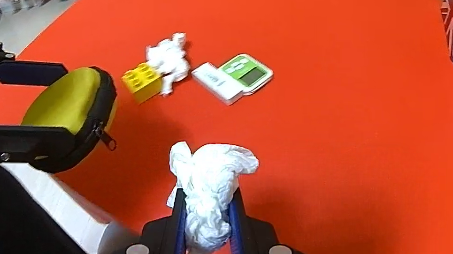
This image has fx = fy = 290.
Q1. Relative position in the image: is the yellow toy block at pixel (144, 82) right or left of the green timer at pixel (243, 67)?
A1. left

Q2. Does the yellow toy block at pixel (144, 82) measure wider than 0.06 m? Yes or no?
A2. no

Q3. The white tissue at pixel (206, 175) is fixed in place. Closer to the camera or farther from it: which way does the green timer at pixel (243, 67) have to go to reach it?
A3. closer

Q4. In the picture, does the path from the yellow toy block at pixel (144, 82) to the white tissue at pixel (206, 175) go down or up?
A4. down

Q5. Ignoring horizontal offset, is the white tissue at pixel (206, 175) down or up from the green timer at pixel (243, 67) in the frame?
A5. down

